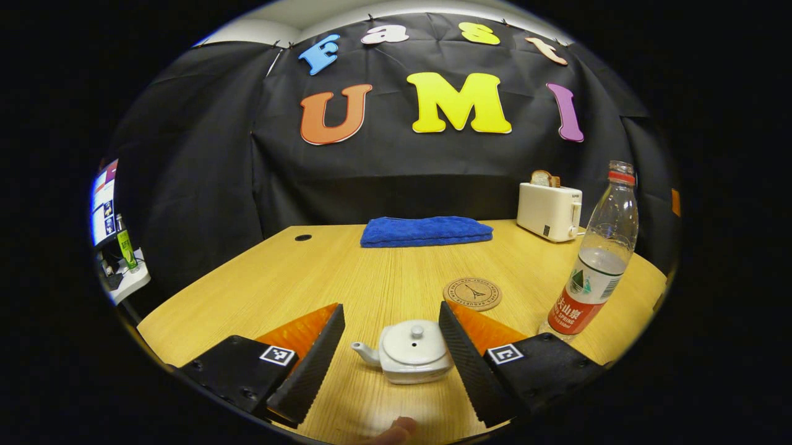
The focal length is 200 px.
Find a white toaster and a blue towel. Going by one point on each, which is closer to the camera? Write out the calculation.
White toaster: pixel (548, 207), depth ≈ 40.4 cm
Blue towel: pixel (388, 232), depth ≈ 48.0 cm
Compare the depths: 40.4 < 48.0
Answer: white toaster
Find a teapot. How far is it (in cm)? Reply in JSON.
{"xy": [411, 357], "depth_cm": 10.6}
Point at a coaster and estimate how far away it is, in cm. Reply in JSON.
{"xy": [474, 292], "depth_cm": 26.1}
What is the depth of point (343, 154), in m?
0.628
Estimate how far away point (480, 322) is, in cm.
10.5
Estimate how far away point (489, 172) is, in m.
0.563
